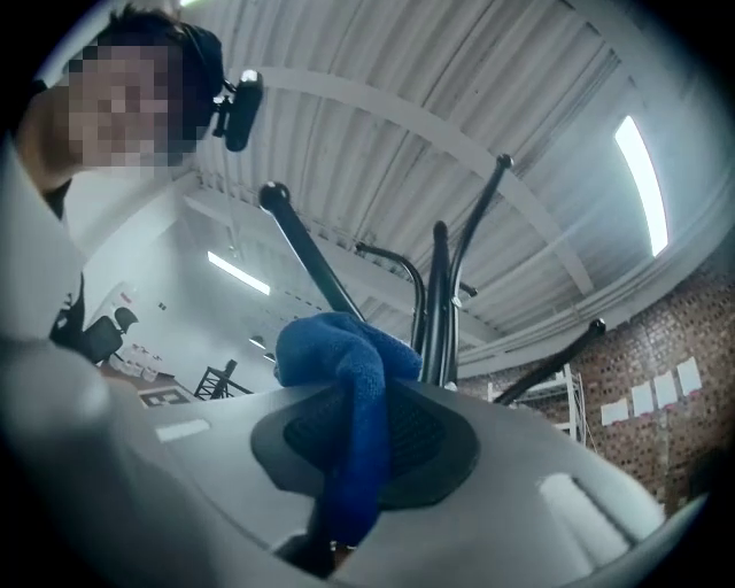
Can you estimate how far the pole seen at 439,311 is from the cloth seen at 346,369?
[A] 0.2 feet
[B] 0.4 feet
[B] 0.4 feet
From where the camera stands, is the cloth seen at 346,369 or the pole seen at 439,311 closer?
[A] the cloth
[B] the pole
[A] the cloth
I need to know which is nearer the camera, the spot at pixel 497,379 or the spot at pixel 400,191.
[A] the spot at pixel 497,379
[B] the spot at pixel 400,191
[B] the spot at pixel 400,191
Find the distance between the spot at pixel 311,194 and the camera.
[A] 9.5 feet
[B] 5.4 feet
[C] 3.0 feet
[B] 5.4 feet
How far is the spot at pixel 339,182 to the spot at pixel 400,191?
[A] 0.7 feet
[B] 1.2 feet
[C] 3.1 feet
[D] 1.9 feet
[D] 1.9 feet
